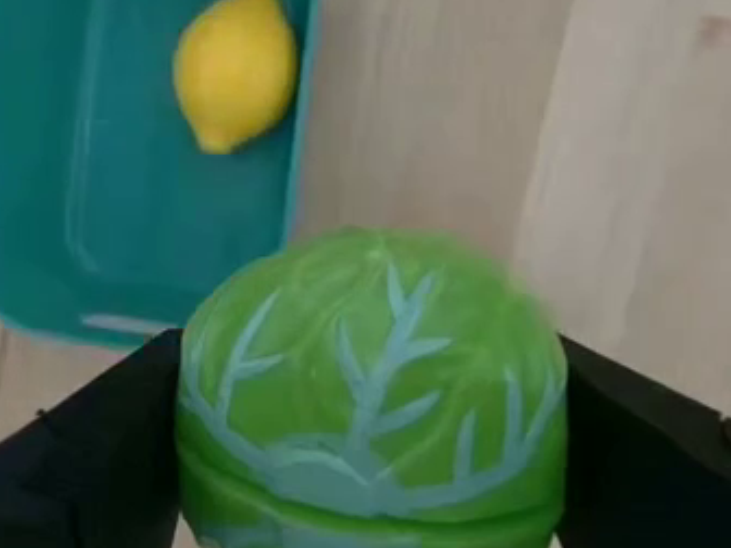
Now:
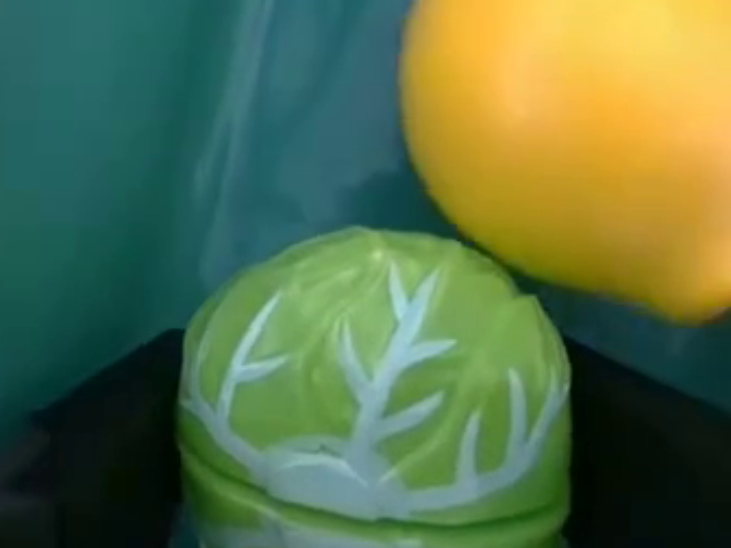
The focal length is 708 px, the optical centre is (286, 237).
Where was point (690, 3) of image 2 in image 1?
[216, 50]
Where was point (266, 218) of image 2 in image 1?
[115, 154]
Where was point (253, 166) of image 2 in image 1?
[105, 133]
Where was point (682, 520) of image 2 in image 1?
on the gripper
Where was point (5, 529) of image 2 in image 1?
on the gripper
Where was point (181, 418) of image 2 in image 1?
on the gripper
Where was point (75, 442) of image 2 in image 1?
on the gripper
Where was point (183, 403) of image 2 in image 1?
on the gripper
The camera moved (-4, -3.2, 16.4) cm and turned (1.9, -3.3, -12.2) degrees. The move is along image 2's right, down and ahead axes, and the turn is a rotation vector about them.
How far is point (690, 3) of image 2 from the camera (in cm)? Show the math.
Match in image 1: (216, 50)
Lens distortion: small
Corrected for the turn = (216, 50) rotated by (-1.9, 3.3, 12.2) degrees = (295, 69)
Disparity in x = 295 − 690 = -395 px
Pixels from centre = 295 − 286 = 9 px
Depth = (focal length × move right − pixels from centre × move ahead) ÷ disparity = (708 × (-4) − 9 × 16.4) ÷ (-395) = (-2832 − 147.6) ÷ (-395) = -2979.6 ÷ (-395) = 7.5 cm
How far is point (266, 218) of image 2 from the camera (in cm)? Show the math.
Match in image 1: (115, 154)
Lens distortion: small
Corrected for the turn = (115, 154) rotated by (-1.9, 3.3, 12.2) degrees = (176, 149)
Disparity in x = 176 − 266 = -90 px
Pixels from centre = 176 − 286 = -110 px
Depth = (focal length × move right − pixels from centre × move ahead) ÷ disparity = (708 × (-4) − (-110) × 16.4) ÷ (-90) = (-2832 − (-1804)) ÷ (-90) = -1028 ÷ (-90) = 11.4 cm
